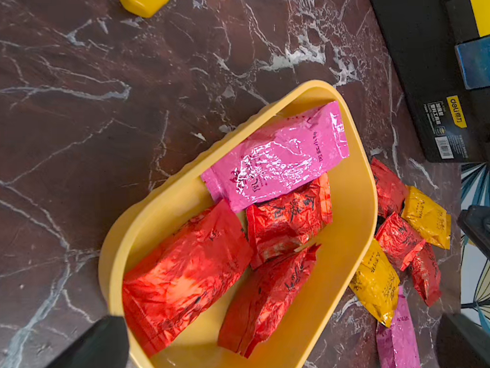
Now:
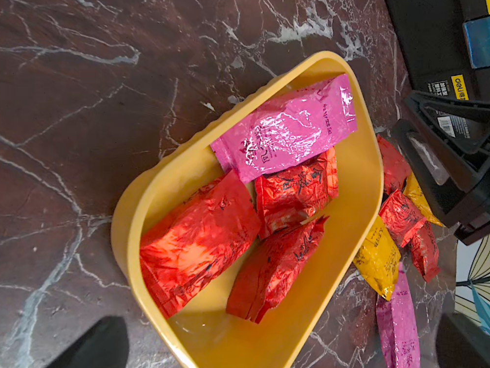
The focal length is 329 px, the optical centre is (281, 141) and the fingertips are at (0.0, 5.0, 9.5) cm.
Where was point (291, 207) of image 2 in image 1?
[283, 235]
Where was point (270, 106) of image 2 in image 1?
[260, 135]
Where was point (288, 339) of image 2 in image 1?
out of view
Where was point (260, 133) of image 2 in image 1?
[250, 162]
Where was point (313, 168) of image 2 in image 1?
[306, 194]
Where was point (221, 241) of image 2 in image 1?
[210, 273]
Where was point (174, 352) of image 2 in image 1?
out of view
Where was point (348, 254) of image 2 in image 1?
[341, 282]
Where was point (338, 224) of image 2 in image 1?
[331, 251]
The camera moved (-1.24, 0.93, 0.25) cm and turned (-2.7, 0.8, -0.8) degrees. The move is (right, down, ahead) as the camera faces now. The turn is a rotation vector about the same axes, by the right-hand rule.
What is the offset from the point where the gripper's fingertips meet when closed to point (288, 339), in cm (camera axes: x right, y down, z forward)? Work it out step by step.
Same point in image 1: out of view, so can't triangulate
Estimated depth: about 24.4 cm
Right of the camera: about 0.6 cm
Down from the camera: about 13.7 cm
From the fingertips = (right, down, depth) - fingertips = (0.6, 13.7, 24.4) - (0.0, 5.0, 9.5) = (0.6, 8.7, 14.9) cm
Between the fingers? no
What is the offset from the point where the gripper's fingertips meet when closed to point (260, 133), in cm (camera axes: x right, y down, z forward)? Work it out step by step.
Same point in image 1: (250, 162)
Lens distortion: small
Corrected for the turn = (250, 162) rotated by (2.7, -0.8, 0.8) degrees = (245, 146)
Shift in x = 245 - 260 = -15 px
Pixels from centre = 245 - 281 = -36 px
Depth = (focal length * move right - pixels from centre * move ahead) / shift = (329 * (-1.24) - (-36) * 0.25) / (-15) = (-407.96 - (-9)) / (-15) = -398.96 / (-15) = 26.6 cm
Right of the camera = (x - centre x) * depth / focal length = (260 - 281) * 26.6 / 329 = -1.7 cm
Down from the camera = (y - centre y) * depth / focal length = (133 - 141) * 26.6 / 329 = -0.6 cm
From the fingertips = (right, down, depth) - fingertips = (-1.7, -0.6, 26.6) - (0.0, 5.0, 9.5) = (-1.7, -5.6, 17.1) cm
Between the fingers? no
